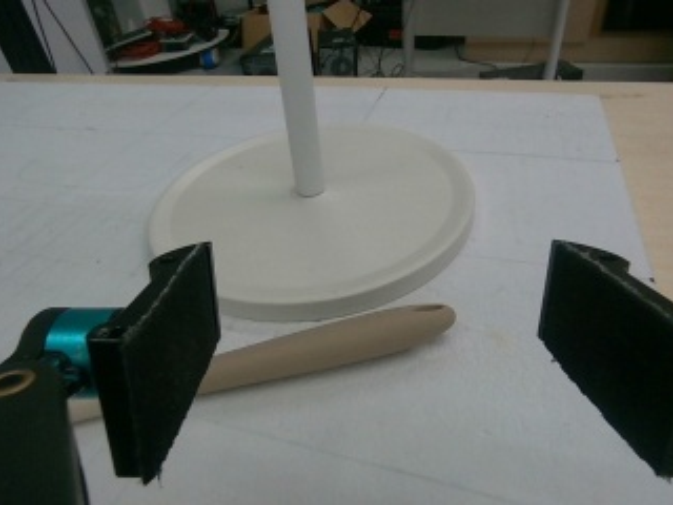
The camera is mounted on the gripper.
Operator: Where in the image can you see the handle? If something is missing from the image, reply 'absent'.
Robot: (329, 341)
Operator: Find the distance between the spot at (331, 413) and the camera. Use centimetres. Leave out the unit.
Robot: 18.4
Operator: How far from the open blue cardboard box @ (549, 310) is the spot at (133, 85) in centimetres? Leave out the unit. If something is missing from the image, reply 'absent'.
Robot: absent
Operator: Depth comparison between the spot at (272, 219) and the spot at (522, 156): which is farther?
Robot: spot at (522, 156)
